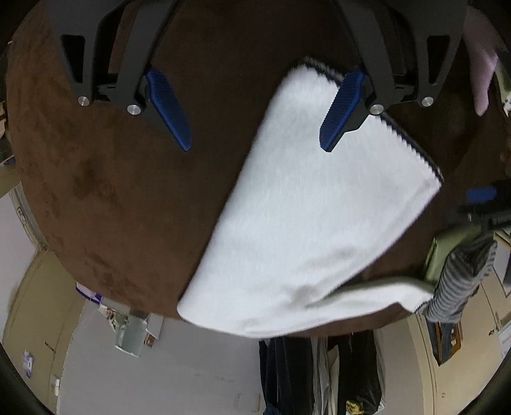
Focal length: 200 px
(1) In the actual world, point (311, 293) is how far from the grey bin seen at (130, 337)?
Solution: 1.174 m
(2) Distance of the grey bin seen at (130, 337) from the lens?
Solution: 0.791 m
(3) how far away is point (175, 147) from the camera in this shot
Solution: 0.225 m
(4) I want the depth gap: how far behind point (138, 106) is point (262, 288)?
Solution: 0.283 m
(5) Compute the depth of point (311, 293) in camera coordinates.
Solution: 0.348 m
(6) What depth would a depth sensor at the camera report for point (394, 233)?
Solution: 0.253 m
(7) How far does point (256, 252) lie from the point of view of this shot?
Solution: 0.299 m
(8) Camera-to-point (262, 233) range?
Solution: 0.276 m
